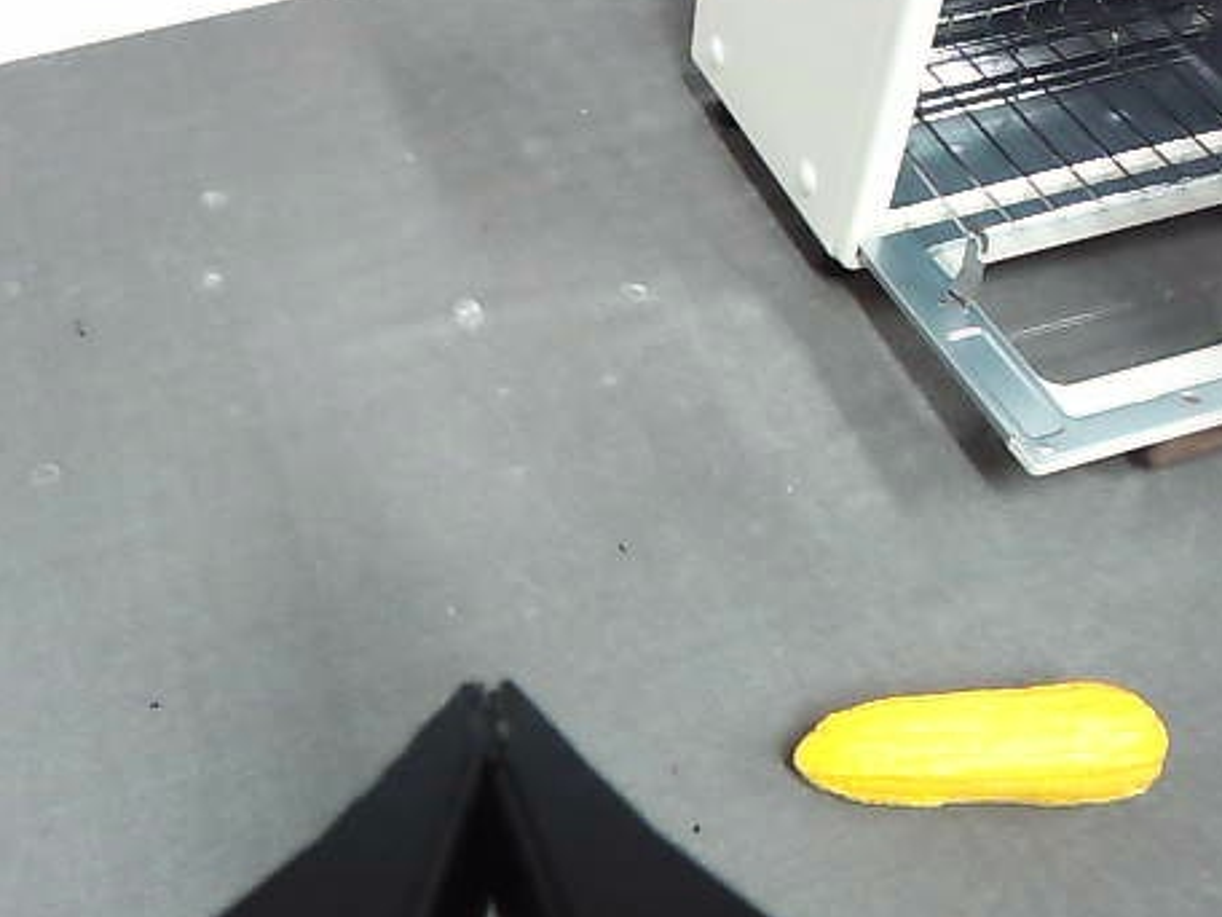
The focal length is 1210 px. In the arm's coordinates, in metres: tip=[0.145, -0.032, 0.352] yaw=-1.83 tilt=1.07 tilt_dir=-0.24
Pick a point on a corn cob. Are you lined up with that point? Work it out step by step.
Corn cob: at (982, 746)
Spot straight below the gripper: below the image
Error right in the image ~ 0.168 m
Error up in the image ~ 0.161 m
Image right, in the arm's axes = (cos(yaw), sin(yaw)) = (cos(-1.83), sin(-1.83)) = (-0.256, -0.967)
Image up, in the arm's axes = (-sin(yaw), cos(yaw)) = (0.967, -0.256)
Move = error right * image right + error up * image up = 0.168 * (-0.256, -0.967) + 0.161 * (0.967, -0.256) = (0.113, -0.204) m
New position = tip + move = (0.145, -0.032) + (0.113, -0.204) = (0.258, -0.236) m
Length of the move = sqrt(0.113**2 + (-0.204)**2) = 0.233 m
Lined up (within 0.02 m)? 0.233 >= 0.02, so no
